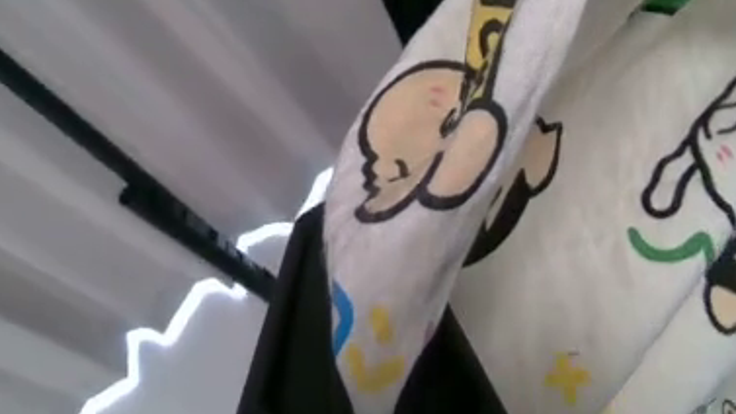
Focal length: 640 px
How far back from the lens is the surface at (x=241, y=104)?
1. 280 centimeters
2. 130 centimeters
2
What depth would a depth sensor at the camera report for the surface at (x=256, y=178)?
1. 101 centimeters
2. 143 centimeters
2
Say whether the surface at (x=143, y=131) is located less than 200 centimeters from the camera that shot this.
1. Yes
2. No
1
